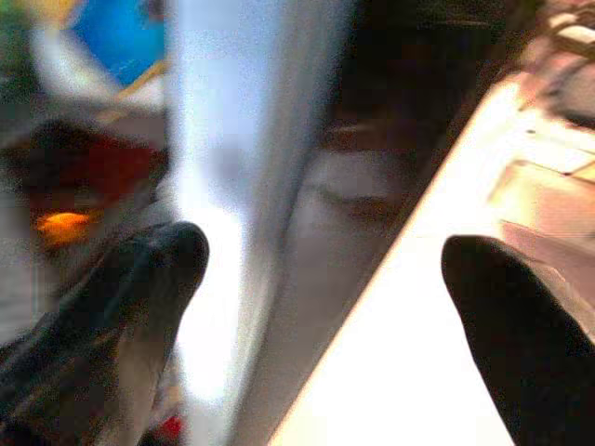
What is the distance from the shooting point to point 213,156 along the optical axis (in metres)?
0.122

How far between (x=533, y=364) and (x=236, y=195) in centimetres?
8.6

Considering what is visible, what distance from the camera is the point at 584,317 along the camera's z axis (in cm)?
6.3

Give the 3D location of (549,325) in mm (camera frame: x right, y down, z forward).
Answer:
(44, 19, 66)

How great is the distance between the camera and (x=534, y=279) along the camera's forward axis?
7.1 cm

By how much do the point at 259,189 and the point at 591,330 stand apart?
0.078 metres

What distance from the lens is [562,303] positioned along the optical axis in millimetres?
65

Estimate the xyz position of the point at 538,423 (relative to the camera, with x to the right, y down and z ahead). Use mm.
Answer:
(44, 37, 68)

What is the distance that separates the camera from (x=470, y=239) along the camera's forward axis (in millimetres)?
96

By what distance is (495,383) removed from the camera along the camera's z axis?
80 millimetres

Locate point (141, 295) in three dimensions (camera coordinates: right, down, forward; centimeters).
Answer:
(-2.8, 1.4, 6.7)

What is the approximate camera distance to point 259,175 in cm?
10.3

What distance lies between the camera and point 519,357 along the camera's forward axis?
7.3cm

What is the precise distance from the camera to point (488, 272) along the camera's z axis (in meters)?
0.085
